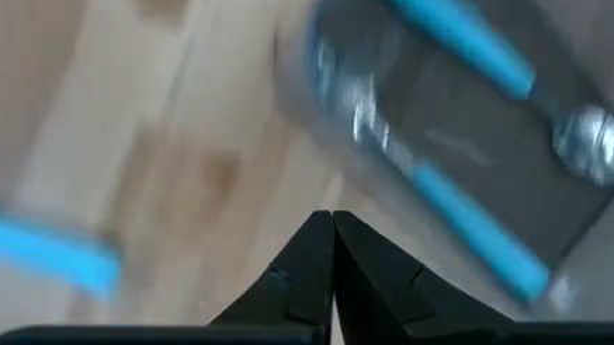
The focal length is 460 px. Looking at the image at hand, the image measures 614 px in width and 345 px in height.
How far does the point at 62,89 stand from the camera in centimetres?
16.2

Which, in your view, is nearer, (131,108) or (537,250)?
(131,108)

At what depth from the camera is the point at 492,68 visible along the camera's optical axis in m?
0.210

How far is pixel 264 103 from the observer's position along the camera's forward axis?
0.184 m

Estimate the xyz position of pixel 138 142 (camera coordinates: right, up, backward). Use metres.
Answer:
(-0.065, 0.012, -0.172)

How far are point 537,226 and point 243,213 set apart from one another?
14.7 centimetres

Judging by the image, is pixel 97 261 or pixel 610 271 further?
pixel 610 271

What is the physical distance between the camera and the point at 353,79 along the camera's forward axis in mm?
193

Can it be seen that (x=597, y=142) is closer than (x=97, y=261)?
No

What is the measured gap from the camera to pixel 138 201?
17.5 cm

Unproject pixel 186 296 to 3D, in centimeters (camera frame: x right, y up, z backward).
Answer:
(-4.9, -5.0, -18.5)

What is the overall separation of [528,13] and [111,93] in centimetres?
18.9

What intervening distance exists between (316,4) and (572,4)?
0.429 feet

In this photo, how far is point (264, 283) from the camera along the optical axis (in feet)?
0.226

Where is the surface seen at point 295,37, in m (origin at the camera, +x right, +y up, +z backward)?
(-0.005, 0.055, -0.184)

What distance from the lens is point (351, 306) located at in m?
0.084

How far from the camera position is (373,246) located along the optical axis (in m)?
0.085

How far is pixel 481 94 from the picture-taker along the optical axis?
21.2cm

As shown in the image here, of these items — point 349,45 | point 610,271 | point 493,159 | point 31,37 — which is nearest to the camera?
point 31,37

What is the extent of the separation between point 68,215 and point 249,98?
0.269ft

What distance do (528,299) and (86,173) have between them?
21.5 cm

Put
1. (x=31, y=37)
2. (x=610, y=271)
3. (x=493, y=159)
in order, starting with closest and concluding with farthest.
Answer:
(x=31, y=37) < (x=493, y=159) < (x=610, y=271)

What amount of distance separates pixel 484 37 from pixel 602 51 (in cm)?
7.2
